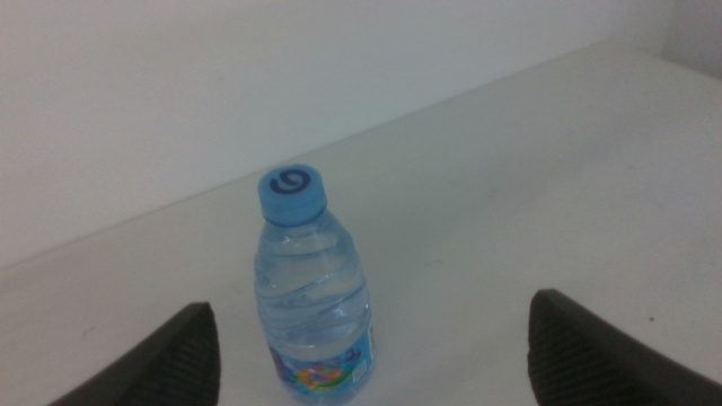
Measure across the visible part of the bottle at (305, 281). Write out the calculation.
Physical size ≈ 5.9 cm
Edges: (255, 290), (363, 272)
Size in pixels = √((363 - 255)² + (290 - 272)²) = 109 px
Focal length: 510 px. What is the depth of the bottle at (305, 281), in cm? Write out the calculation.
Distance = focal length · physical size / size in pixels = 510 · 5.9 / 109 = 27.6 cm
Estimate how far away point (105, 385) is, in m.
0.082
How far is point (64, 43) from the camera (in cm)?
39.3
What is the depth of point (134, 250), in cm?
47.3
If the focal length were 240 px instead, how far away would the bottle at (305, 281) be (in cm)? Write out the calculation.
Distance = focal length · physical size / size in pixels = 240 · 5.9 / 109 = 13.0 cm
